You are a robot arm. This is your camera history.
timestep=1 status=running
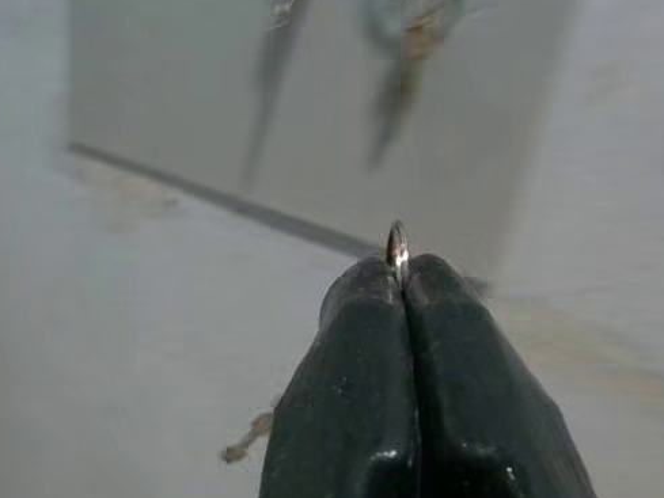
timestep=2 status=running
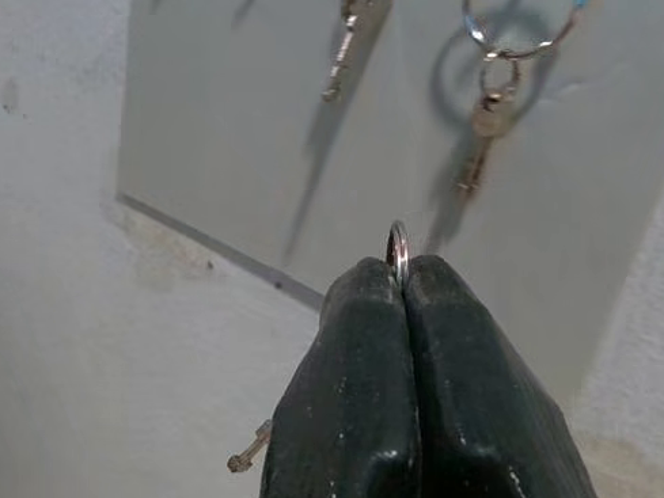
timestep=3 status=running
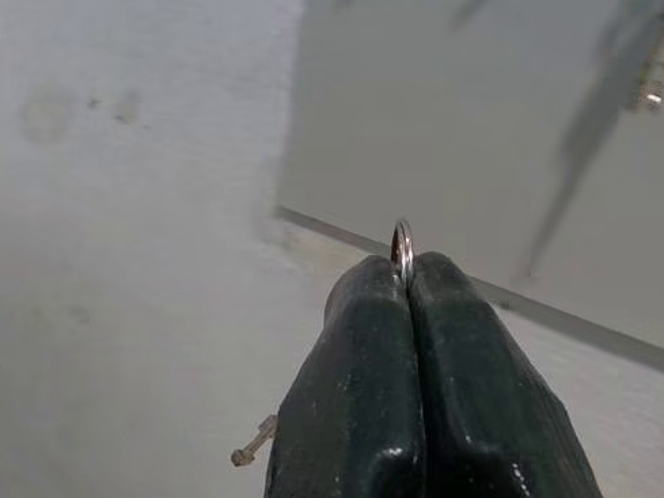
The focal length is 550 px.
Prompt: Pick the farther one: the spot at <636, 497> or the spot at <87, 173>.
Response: The spot at <87, 173> is more distant.

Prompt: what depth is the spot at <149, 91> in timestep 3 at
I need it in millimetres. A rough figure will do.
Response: Close to 386 mm.

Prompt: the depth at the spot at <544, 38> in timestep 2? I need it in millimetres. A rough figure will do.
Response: 185 mm, roughly.

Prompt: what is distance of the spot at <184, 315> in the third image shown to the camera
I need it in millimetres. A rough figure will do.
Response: Estimated at 412 mm.

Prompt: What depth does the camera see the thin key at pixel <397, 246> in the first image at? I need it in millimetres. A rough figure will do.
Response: About 106 mm.

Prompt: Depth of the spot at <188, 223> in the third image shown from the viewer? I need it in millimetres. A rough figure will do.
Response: It's roughly 389 mm from the lens.

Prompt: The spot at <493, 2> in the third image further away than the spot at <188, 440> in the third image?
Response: no

